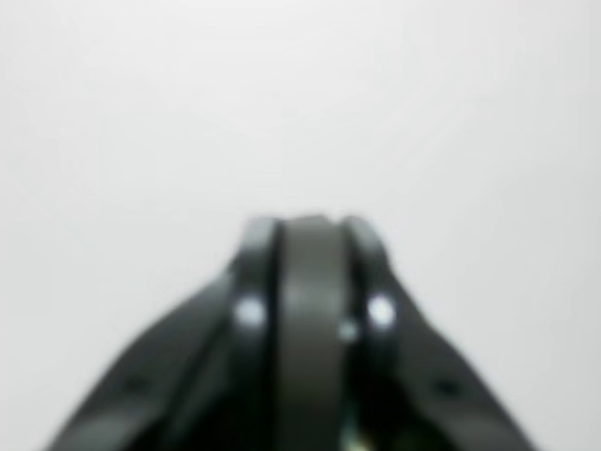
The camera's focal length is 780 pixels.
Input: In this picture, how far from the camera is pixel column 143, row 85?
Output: Approximately 0.13 meters.
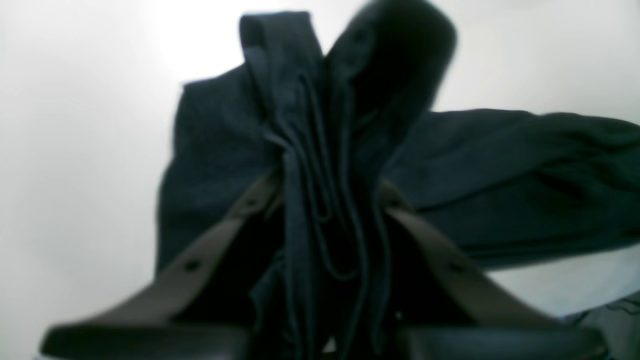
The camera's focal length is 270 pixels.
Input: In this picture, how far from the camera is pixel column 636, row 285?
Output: Approximately 0.26 meters.
